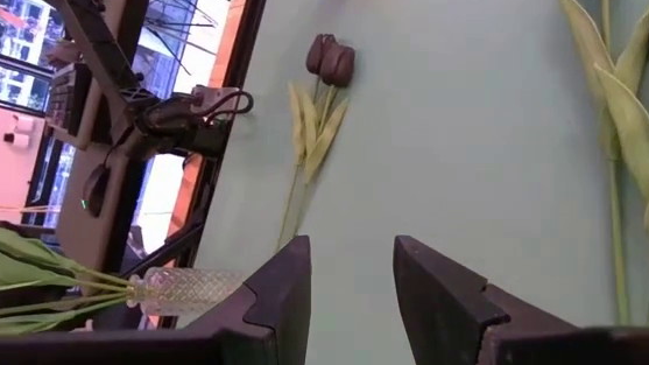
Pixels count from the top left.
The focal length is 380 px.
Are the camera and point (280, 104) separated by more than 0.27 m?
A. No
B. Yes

B. Yes

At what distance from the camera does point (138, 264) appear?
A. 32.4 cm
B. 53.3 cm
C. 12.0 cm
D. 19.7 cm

B. 53.3 cm

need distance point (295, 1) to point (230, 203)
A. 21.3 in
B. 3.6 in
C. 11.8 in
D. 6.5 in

C. 11.8 in

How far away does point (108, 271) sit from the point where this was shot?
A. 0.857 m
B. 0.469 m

A. 0.857 m

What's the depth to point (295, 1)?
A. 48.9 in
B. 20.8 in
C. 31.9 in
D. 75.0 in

B. 20.8 in

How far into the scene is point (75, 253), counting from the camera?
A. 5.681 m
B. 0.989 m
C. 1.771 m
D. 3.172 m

B. 0.989 m

